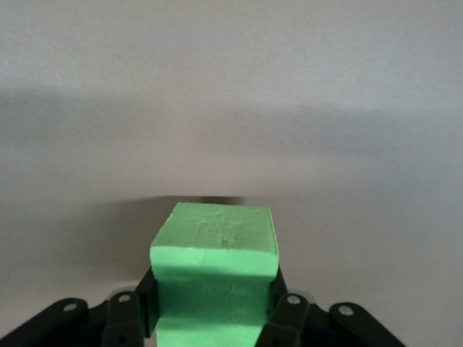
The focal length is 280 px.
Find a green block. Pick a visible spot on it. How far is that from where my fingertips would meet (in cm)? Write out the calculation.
Where the fingertips would meet: at (216, 282), depth ≈ 16.4 cm
Green block: at (214, 252), depth ≈ 12.6 cm
Forward = object depth - fingertip depth = 12.6 - 16.4 = -3.8 cm
Right of the fingertips ≈ 0.2 cm
Down from the fingertips ≈ -2.8 cm
Distance = sqrt(forward^2 + right^2 + down^2) = sqrt((-3.8)^2 + 0.2^2 + (-2.8)^2) = 4.7 cm
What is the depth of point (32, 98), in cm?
17.0
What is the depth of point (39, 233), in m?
0.192
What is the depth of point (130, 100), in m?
0.180
